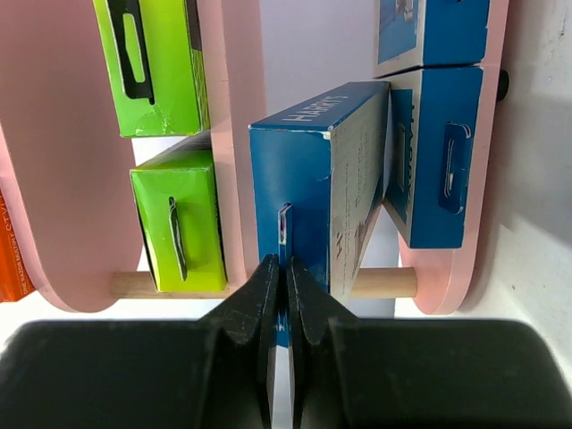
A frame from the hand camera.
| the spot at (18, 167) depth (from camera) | 26.0 cm |
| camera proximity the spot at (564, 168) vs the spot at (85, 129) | the spot at (564, 168) |
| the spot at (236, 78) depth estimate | 24.6 cm |
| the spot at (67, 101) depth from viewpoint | 31.3 cm |
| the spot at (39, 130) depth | 28.0 cm |
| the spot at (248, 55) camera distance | 29.3 cm |
